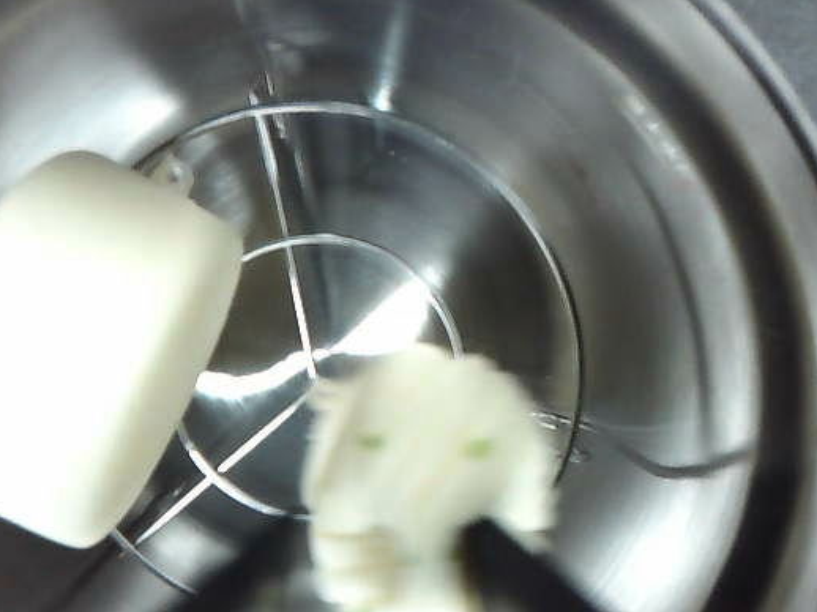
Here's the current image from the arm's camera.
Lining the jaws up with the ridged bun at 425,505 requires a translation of one centimetre to the right and one centimetre up.
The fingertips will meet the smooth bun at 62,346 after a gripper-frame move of five centimetres to the left, four centimetres up and one centimetre back.
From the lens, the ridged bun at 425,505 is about eleven centimetres away.
